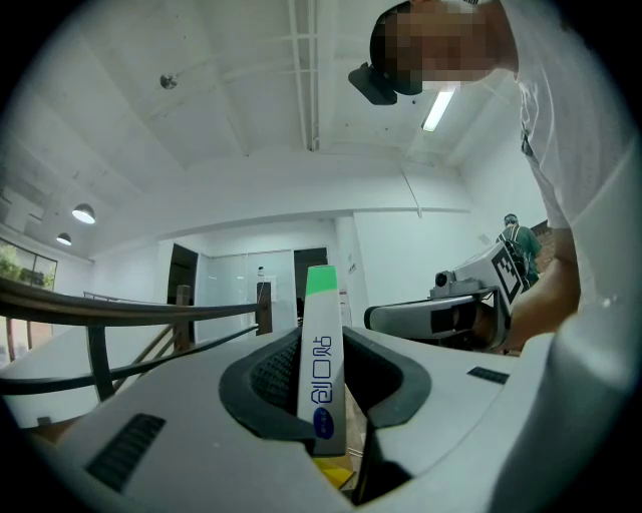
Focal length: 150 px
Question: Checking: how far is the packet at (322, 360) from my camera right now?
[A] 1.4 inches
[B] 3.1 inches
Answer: B

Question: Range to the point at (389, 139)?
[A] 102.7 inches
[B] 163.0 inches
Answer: A

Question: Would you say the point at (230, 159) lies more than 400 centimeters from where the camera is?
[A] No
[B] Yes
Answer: A

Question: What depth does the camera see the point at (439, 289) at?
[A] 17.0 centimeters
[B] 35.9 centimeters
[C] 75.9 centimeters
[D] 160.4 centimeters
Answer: A

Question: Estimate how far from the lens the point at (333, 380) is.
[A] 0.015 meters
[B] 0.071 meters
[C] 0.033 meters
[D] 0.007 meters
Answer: B

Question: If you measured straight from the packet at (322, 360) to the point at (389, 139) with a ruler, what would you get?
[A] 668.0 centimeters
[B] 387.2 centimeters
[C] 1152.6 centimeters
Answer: B

